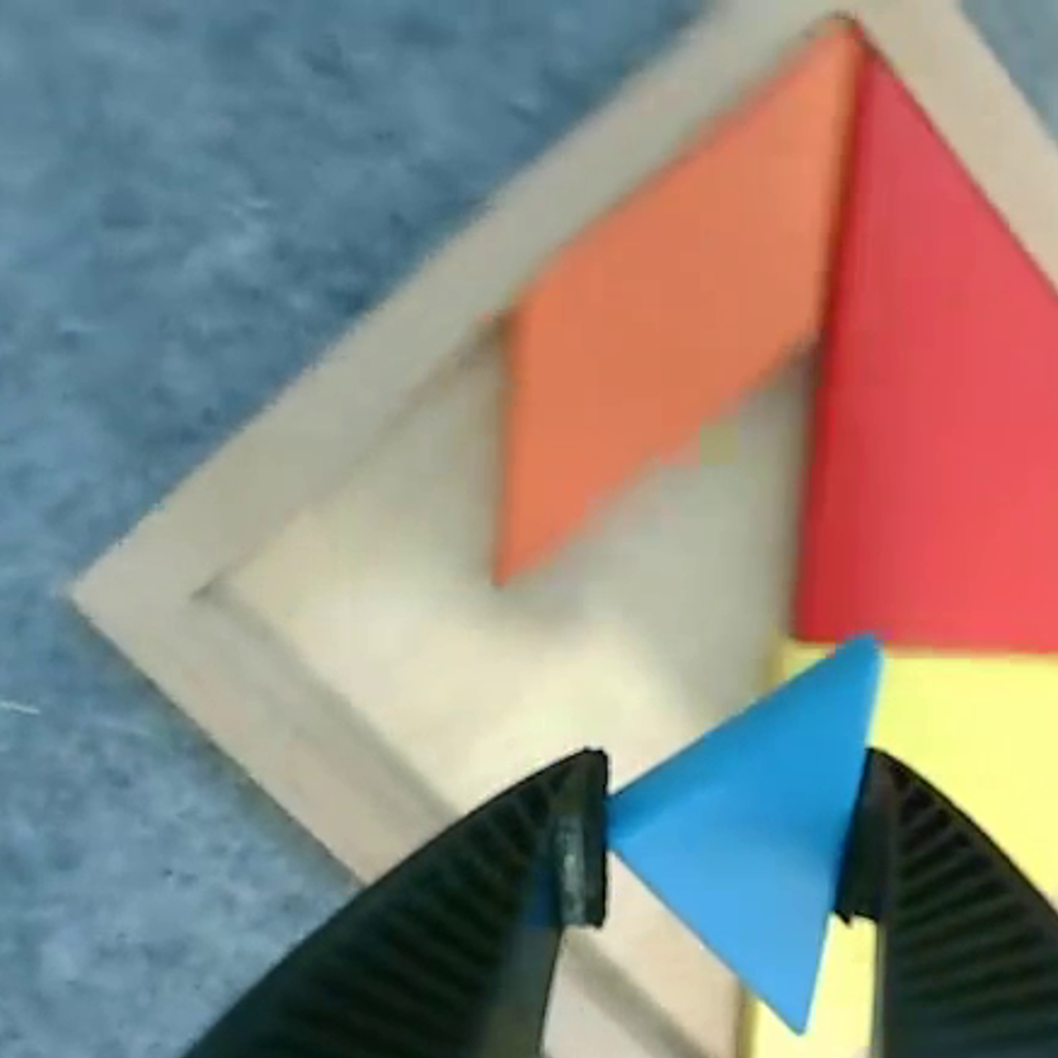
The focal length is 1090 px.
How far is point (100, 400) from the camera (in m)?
0.132
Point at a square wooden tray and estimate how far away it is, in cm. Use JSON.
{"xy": [398, 618], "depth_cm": 13.8}
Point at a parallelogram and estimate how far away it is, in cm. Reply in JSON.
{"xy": [650, 318], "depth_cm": 12.6}
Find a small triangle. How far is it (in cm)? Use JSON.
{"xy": [746, 858], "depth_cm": 11.2}
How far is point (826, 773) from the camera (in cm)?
11.1
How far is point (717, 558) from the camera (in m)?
0.139
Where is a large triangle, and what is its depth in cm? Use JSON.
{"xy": [976, 463], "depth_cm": 13.1}
